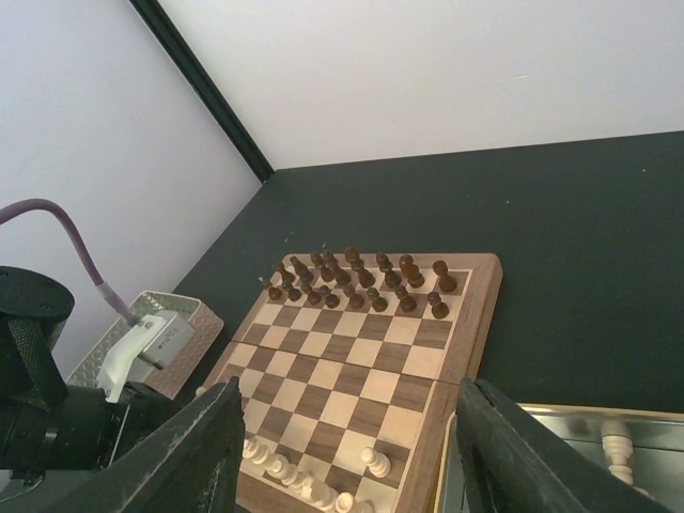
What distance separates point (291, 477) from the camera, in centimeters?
31.5
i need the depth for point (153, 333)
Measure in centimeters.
32.7
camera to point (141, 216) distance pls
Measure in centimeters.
74.5
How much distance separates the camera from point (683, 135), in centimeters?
43.2
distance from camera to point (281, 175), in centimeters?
85.1
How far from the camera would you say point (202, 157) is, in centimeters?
82.7
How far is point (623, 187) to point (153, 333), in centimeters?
46.4
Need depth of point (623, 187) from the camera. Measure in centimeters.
42.0
